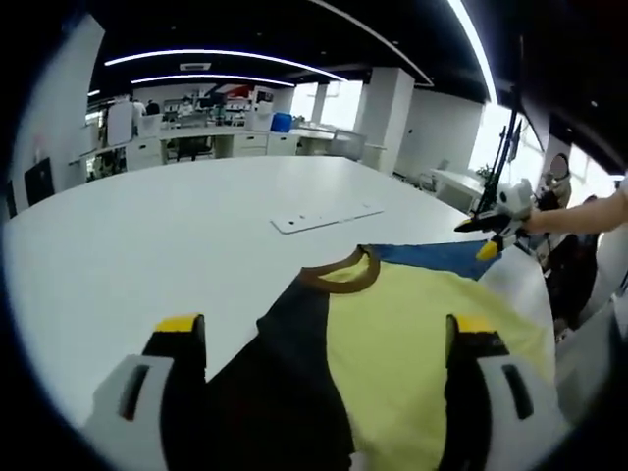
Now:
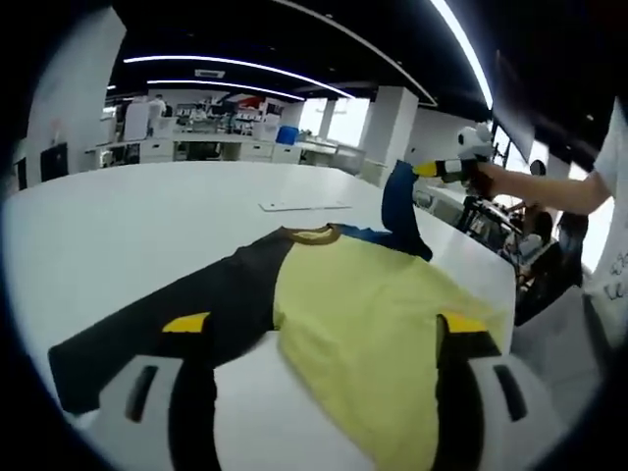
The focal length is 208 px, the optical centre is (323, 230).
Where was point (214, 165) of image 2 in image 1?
[208, 167]
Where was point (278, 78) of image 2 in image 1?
[266, 65]
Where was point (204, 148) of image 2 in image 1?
[195, 143]
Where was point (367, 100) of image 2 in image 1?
[360, 82]
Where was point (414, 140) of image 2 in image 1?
[411, 122]
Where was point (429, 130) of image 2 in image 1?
[426, 110]
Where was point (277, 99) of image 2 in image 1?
[266, 87]
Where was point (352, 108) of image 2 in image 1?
[345, 91]
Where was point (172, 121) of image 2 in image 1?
[157, 118]
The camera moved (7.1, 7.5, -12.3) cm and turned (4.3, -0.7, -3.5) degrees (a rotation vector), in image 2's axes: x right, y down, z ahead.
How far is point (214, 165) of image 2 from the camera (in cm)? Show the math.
Same point in image 1: (208, 167)
Lens distortion: too large to triangulate
Estimated depth: about 78.9 cm
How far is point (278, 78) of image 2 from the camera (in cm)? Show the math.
Same point in image 1: (266, 65)
Lens distortion: too large to triangulate
Estimated depth: about 502.3 cm
